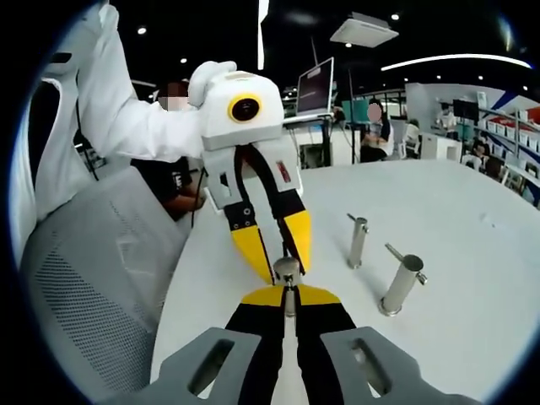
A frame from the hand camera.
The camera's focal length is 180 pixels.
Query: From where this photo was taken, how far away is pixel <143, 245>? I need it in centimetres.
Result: 20.5 centimetres
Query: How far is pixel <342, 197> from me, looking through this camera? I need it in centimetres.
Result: 36.3 centimetres
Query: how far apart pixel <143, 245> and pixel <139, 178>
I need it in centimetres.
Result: 11.0 centimetres
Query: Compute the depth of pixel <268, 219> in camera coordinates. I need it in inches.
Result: 12.4 inches
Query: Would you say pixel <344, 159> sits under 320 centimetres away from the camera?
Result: Yes
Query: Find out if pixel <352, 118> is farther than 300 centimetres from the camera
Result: No
